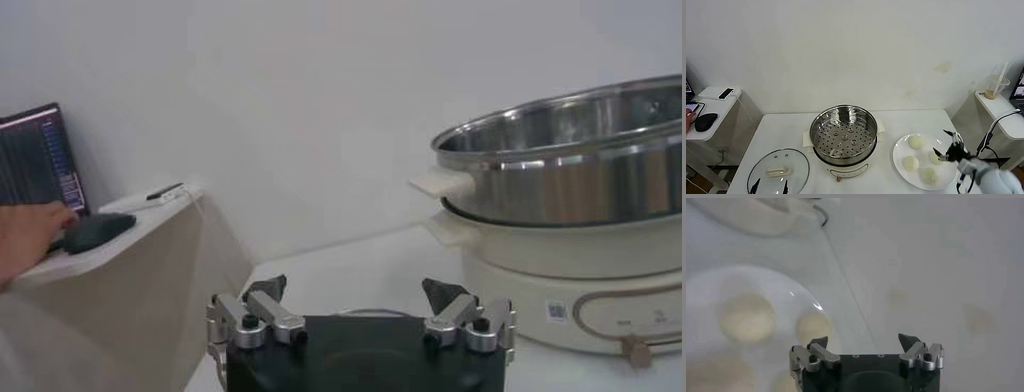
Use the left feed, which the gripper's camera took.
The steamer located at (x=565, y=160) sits 289 millimetres from the camera.
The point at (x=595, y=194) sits 287 millimetres from the camera.
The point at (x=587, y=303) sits 332 millimetres from the camera.
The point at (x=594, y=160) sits 280 millimetres from the camera.
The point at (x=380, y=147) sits 737 millimetres from the camera.
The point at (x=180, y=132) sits 745 millimetres from the camera.
